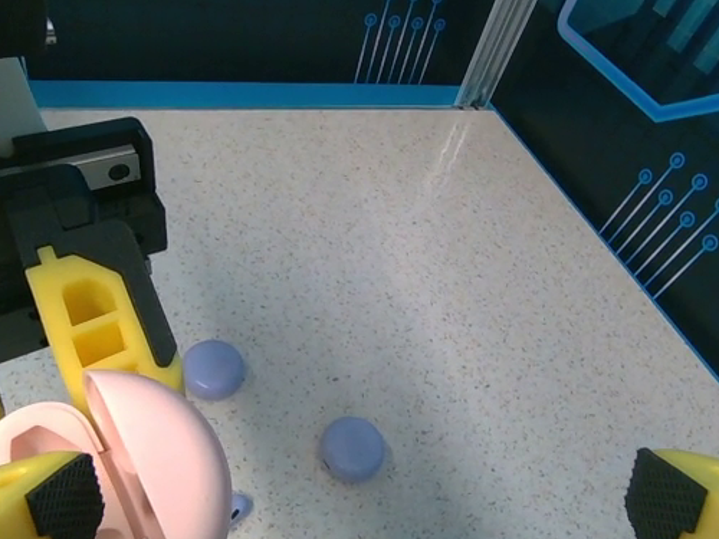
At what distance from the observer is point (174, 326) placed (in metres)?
0.47

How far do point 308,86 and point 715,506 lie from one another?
0.79 m

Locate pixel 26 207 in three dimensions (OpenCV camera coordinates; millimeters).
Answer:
(-80, -15, 134)

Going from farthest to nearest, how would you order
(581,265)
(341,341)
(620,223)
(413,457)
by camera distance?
(620,223), (581,265), (341,341), (413,457)

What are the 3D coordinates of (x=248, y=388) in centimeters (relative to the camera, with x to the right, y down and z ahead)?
(-9.0, 9.6, 45.2)

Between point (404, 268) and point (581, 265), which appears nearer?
point (404, 268)

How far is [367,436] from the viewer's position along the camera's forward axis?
1.409 feet

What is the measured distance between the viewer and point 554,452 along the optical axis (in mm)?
485

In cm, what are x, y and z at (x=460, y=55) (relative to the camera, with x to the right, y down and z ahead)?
(15.7, -33.3, 87.3)

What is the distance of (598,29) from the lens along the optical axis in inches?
28.09

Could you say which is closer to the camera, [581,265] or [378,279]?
[378,279]

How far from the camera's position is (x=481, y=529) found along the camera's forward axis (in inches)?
16.65

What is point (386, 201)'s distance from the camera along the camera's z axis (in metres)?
0.65

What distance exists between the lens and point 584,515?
0.45 m

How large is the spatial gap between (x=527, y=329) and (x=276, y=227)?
27.7cm

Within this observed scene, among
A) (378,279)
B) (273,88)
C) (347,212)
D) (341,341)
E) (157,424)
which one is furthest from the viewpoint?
(273,88)

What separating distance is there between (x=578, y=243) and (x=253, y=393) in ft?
1.48

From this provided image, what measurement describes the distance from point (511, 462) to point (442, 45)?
2.049ft

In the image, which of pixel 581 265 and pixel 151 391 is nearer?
pixel 151 391

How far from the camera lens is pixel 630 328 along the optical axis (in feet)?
2.02

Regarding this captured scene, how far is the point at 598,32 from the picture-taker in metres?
0.71

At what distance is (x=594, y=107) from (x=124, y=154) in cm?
70.8

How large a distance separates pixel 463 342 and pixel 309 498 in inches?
8.43
